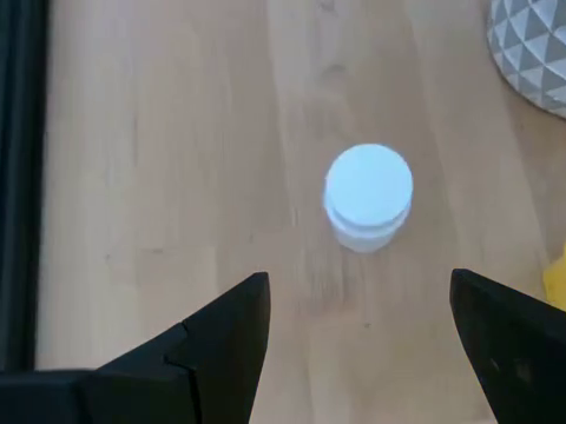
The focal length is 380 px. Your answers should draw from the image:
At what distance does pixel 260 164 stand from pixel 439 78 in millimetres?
126

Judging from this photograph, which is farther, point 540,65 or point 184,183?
point 184,183

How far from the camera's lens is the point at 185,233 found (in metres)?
0.24

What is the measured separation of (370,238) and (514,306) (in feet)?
0.33

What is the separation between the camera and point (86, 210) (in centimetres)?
25.8

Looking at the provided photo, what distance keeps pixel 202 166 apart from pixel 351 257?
0.11 m

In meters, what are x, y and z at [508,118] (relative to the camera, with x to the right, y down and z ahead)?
(0.138, -0.057, 0.219)

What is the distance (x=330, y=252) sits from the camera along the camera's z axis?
0.22 metres

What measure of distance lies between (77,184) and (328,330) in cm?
18.8

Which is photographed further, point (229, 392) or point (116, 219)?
point (116, 219)

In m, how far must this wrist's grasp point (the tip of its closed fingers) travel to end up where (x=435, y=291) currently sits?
0.12

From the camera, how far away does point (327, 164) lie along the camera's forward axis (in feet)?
0.77

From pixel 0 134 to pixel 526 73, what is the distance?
0.33 m

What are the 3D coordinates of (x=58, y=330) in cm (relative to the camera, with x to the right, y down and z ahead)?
(-13.4, 7.1, 24.1)

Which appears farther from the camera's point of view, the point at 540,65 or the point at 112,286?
the point at 112,286

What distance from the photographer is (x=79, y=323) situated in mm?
240

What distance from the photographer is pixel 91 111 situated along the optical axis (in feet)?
0.91

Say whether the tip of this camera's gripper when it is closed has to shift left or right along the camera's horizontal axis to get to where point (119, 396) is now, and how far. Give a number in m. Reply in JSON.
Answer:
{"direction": "left", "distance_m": 0.039}

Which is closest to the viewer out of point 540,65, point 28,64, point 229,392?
point 229,392

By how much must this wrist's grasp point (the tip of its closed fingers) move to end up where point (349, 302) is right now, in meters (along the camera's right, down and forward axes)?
(0.016, 0.030, 0.104)

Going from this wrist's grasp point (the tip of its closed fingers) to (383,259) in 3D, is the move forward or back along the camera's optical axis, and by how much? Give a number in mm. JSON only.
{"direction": "forward", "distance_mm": 106}

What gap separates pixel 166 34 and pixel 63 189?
0.13m

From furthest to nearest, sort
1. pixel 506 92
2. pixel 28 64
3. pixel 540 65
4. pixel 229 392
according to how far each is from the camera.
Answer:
1. pixel 28 64
2. pixel 506 92
3. pixel 540 65
4. pixel 229 392

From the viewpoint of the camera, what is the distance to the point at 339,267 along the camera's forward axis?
218mm

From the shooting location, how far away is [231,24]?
273mm

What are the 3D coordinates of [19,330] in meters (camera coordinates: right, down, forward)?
(-0.153, 0.069, 0.237)

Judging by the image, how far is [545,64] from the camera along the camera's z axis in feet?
0.61
